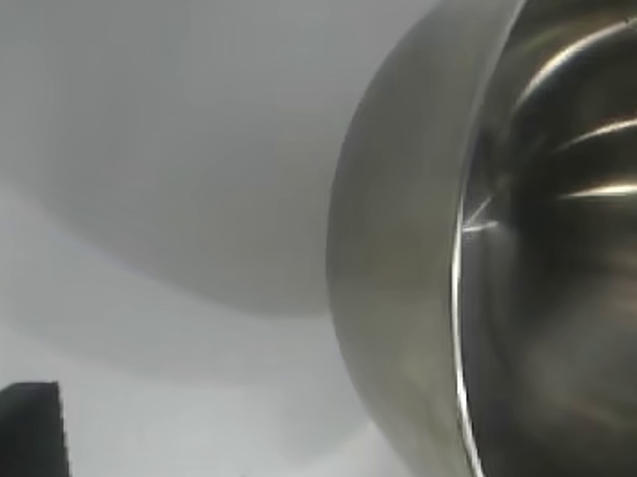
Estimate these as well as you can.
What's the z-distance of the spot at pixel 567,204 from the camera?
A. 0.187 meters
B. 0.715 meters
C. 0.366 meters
C.
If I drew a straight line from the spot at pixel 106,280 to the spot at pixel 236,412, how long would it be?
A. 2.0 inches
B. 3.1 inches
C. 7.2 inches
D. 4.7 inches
B.
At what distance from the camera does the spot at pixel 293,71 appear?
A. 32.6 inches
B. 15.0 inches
B.
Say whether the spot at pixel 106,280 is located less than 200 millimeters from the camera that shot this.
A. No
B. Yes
A.
